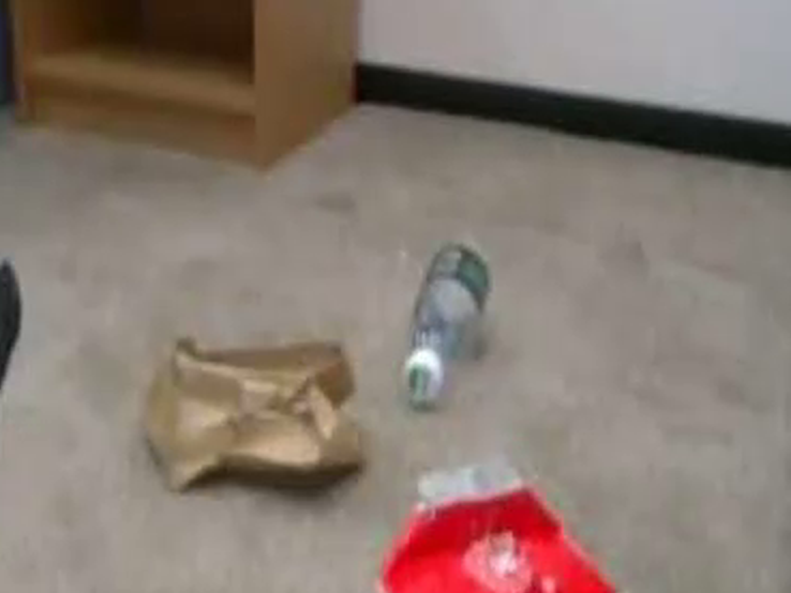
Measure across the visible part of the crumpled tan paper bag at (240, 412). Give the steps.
True span ≈ 16.4 cm
Edges: (144, 414), (350, 411)
Span in pixels = √((350 − 144)² + (414 − 411)²) = 206 px
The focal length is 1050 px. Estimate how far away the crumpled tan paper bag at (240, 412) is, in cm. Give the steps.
Distance = focal length × true span ÷ span in pixels = 1050 × 16.4 ÷ 206 = 83.6 cm
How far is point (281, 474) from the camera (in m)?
0.79
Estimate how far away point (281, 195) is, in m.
1.29
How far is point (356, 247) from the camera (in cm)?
117.2
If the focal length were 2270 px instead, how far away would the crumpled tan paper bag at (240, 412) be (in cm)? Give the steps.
Distance = focal length × true span ÷ span in pixels = 2270 × 16.4 ÷ 206 = 180.7 cm
